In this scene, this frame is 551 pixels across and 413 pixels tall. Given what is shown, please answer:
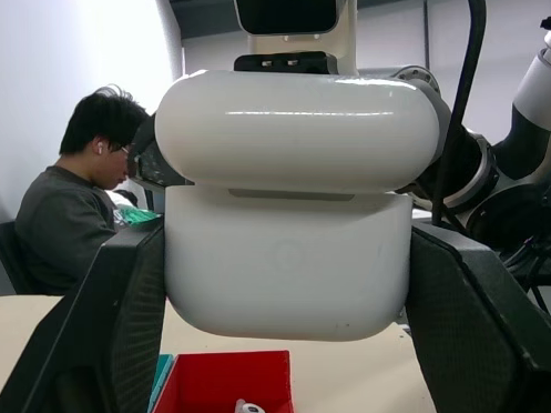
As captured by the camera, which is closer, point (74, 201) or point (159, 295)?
point (159, 295)

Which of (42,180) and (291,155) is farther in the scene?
(42,180)

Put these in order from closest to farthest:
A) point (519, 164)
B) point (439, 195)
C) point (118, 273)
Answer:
point (118, 273) < point (439, 195) < point (519, 164)

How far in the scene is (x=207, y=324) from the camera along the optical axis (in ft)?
0.288

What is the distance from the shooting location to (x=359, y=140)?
75 millimetres

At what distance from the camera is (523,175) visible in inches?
13.19

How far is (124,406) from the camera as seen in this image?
6.4 centimetres

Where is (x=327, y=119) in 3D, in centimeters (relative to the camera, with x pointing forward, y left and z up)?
(7.5, -0.9, 1.5)

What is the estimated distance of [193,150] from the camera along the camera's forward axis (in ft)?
0.255

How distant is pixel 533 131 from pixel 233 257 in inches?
12.50

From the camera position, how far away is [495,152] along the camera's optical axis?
34.8cm

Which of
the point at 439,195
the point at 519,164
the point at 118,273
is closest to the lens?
the point at 118,273

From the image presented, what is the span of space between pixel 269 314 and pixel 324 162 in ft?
0.103

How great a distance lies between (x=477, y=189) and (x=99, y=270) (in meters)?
0.309

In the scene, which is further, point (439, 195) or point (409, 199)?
point (439, 195)

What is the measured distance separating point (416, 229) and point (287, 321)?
3.3 centimetres

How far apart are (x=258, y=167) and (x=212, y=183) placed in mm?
12

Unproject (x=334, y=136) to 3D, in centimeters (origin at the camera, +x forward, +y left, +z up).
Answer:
(7.5, -1.0, 1.2)

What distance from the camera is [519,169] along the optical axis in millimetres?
336

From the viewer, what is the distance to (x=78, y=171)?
102.0 centimetres

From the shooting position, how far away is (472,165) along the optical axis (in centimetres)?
31.8

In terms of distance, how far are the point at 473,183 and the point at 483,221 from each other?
35 mm

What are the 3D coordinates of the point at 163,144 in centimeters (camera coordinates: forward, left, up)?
(8.1, 2.1, 1.2)
